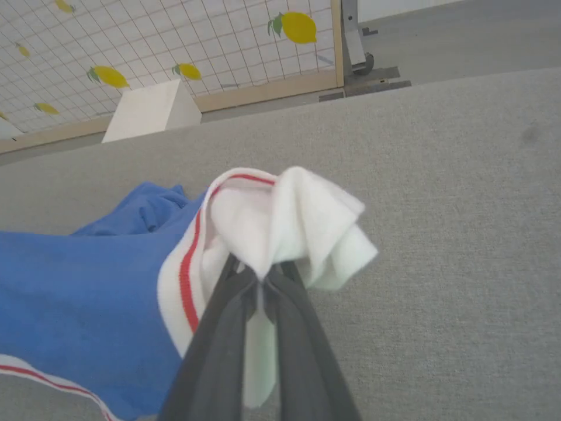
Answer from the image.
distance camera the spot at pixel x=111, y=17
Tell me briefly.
Approximately 69.0 centimetres.

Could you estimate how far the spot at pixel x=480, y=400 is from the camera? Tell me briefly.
Roughly 19.5 centimetres.

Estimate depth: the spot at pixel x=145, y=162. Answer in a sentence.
Its depth is about 38.0 centimetres.

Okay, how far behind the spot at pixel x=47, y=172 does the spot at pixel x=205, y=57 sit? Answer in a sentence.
I'd say 35.8 centimetres.

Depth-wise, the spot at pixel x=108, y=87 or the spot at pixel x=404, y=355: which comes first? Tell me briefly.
Looks like the spot at pixel x=404, y=355.

